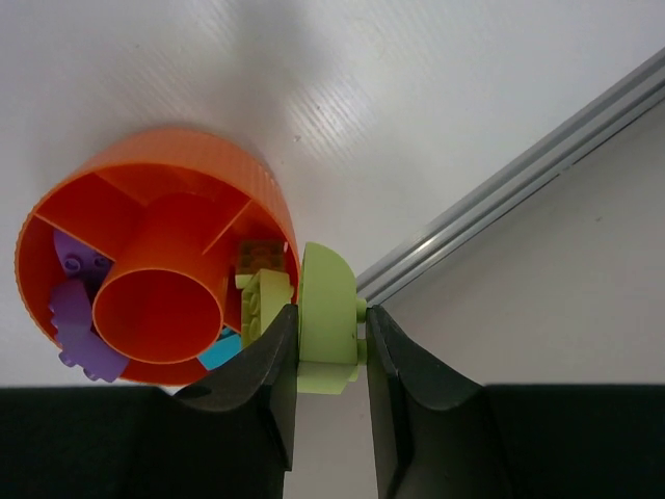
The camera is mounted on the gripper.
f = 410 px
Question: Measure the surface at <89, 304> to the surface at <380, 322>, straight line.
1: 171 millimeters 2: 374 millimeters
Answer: 1

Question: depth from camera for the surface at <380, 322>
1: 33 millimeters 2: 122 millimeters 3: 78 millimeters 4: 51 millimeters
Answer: 2

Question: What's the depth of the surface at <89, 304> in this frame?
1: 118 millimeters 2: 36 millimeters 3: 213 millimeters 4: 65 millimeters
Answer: 3

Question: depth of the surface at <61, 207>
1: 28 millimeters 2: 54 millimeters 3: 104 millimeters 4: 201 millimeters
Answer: 4

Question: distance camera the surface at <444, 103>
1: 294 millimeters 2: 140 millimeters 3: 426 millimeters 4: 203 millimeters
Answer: 1

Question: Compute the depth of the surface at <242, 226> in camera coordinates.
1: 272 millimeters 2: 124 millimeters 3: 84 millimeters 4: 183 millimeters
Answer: 1

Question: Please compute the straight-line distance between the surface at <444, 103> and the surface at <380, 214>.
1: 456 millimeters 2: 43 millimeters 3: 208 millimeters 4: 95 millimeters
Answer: 4

